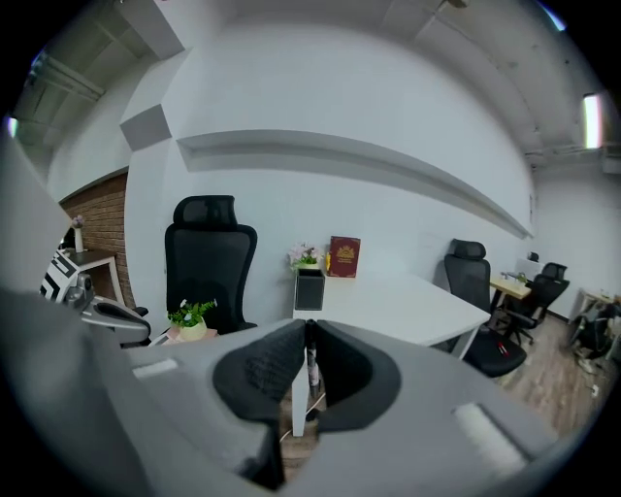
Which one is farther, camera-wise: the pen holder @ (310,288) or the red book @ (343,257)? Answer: The red book
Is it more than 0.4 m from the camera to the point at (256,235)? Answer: Yes
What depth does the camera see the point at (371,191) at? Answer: About 82.8 cm
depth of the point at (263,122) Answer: About 56.5 cm
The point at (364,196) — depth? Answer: About 82.9 cm
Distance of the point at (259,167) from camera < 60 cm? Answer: No
